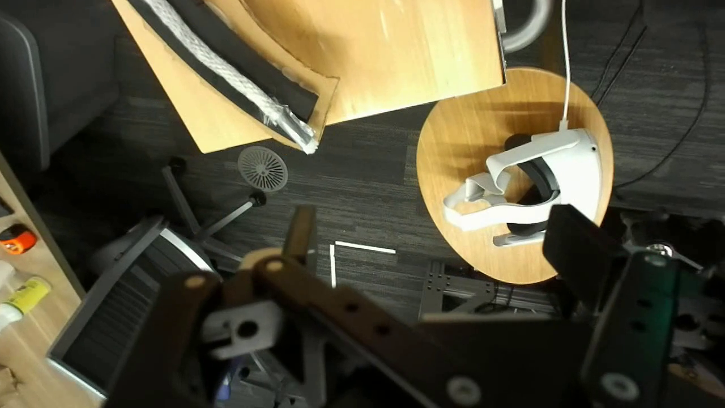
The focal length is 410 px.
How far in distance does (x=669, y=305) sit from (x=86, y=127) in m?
2.242

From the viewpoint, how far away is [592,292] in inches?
5.25

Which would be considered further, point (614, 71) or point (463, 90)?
point (614, 71)

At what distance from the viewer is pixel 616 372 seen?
7.3 cm

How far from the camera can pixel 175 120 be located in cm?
173.2

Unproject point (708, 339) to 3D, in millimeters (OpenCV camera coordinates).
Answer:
(92, 38, 111)

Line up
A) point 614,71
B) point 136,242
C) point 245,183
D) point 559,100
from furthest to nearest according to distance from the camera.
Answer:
point 245,183, point 136,242, point 614,71, point 559,100

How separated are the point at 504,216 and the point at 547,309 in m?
1.310

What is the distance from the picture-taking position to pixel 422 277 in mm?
1969

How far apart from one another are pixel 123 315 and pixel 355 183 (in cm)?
97.5

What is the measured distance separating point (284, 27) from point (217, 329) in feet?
1.575

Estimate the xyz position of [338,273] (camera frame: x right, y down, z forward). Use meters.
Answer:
(-0.139, 0.370, 2.065)

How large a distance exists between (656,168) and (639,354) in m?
1.625

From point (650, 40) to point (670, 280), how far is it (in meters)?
1.416

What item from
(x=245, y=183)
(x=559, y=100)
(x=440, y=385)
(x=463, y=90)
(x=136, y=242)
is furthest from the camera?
(x=245, y=183)

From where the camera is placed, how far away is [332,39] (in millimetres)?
508

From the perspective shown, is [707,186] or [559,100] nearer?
[559,100]

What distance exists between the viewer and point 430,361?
0.076 m

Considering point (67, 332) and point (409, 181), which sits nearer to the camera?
point (67, 332)

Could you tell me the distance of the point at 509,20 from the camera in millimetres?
484

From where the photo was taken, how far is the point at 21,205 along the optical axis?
1229 millimetres

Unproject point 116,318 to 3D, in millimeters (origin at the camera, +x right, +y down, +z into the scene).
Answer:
(-857, 407, 1419)

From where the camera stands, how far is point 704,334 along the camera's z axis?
4.39 inches
